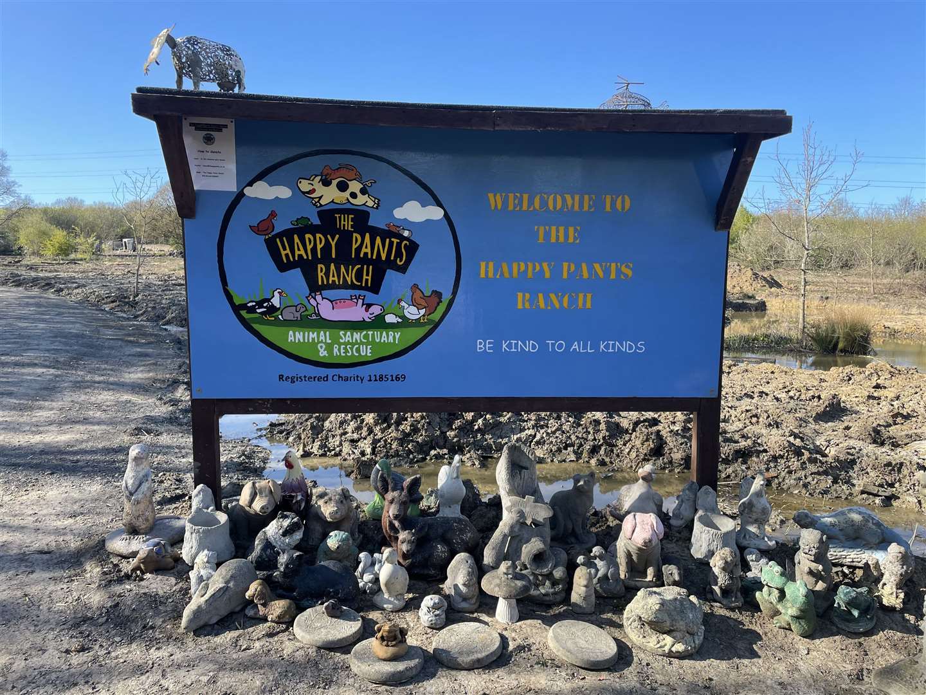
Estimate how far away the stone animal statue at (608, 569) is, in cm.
416.0
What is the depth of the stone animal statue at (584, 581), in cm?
402.7
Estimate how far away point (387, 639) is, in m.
3.484
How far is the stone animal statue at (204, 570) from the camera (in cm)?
413.7
